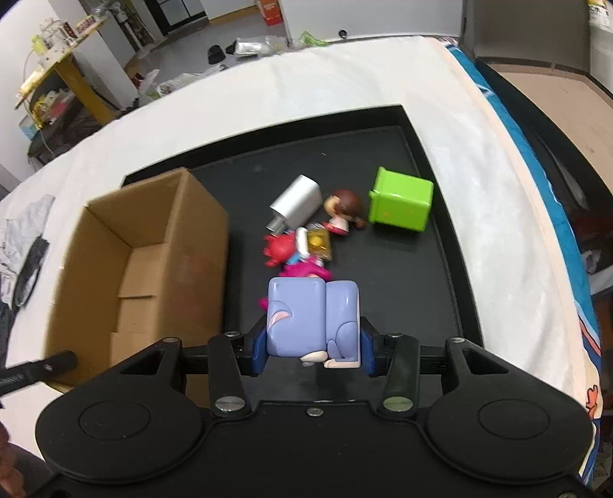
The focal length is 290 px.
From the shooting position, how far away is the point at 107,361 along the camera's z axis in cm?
23.0

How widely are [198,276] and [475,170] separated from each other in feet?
0.971

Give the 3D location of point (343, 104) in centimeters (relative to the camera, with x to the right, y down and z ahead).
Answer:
(3.9, -20.6, 35.7)

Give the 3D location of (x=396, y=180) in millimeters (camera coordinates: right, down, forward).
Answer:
(69, -62, 233)

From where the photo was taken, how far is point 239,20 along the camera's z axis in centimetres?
170.8

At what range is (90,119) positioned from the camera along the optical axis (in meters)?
1.110

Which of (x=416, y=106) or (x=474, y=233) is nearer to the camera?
(x=474, y=233)

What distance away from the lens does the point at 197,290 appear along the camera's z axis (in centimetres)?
20.8

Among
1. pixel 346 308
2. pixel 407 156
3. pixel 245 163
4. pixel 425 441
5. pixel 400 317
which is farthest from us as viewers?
pixel 245 163

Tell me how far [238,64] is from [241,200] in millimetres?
1426

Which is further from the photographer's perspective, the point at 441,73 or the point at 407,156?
the point at 441,73

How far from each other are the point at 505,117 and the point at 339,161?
24.4 cm

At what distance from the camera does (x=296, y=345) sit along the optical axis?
0.113 meters

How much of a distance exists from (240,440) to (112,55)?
205.8cm

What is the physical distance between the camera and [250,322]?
0.827ft

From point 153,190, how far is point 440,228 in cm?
27.8

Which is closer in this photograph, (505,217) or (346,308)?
(346,308)

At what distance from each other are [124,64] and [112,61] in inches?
39.69

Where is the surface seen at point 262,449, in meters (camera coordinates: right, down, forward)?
(-0.010, 0.037, 0.044)

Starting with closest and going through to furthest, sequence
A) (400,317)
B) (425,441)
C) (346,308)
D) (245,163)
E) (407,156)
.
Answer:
(425,441) → (346,308) → (400,317) → (407,156) → (245,163)

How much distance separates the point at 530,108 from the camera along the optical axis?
28.7 cm

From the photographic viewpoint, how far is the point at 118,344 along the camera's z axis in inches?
9.78

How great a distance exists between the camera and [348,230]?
274 millimetres
